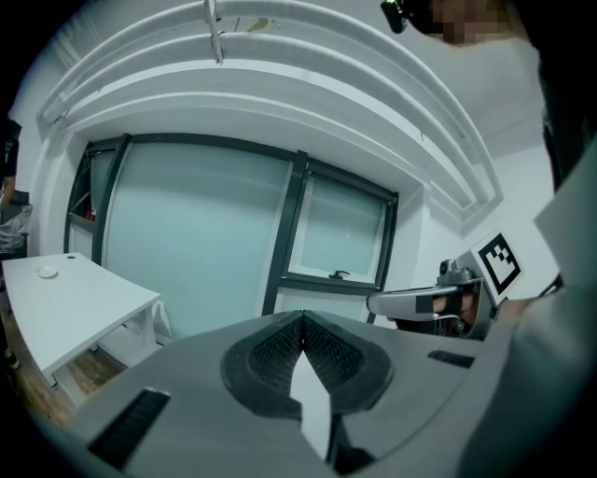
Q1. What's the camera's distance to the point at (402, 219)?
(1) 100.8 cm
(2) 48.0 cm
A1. (1)

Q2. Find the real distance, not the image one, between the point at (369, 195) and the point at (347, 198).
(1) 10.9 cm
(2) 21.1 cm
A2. (2)

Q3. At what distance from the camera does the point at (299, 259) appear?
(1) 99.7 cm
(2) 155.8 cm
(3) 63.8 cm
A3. (1)

